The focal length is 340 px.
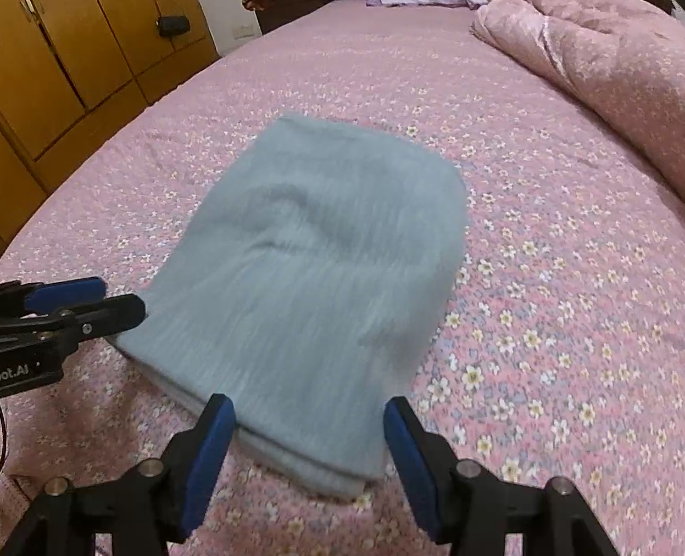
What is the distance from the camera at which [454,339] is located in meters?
0.190

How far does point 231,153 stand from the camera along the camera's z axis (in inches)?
13.59

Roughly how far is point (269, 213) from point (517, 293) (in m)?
0.166

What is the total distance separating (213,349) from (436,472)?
108 mm

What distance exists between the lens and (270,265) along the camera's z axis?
16.0cm

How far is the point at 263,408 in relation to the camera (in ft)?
0.415

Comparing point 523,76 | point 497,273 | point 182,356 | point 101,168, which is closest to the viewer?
point 182,356

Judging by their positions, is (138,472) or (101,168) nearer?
(138,472)

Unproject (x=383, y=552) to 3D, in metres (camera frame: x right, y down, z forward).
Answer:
(0.025, 0.132, 0.124)

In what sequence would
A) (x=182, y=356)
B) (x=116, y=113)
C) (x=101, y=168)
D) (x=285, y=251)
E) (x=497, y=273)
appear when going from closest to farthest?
(x=182, y=356) → (x=285, y=251) → (x=497, y=273) → (x=101, y=168) → (x=116, y=113)

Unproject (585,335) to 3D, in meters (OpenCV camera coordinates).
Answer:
(0.168, 0.033, 0.185)

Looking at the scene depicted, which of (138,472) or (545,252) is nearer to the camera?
(138,472)

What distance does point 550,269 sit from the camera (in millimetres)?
222

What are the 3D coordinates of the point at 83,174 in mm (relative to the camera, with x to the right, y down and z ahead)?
(-390, -175, 393)

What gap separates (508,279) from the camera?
0.215m

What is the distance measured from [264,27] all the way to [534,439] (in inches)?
79.72

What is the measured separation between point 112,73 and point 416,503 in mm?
2098

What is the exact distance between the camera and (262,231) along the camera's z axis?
0.174 metres

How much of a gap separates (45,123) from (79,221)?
1.434 m

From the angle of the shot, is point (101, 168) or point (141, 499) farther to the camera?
point (101, 168)

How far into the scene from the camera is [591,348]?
0.591ft

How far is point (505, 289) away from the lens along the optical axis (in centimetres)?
21.0

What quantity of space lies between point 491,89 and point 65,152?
70.21 inches
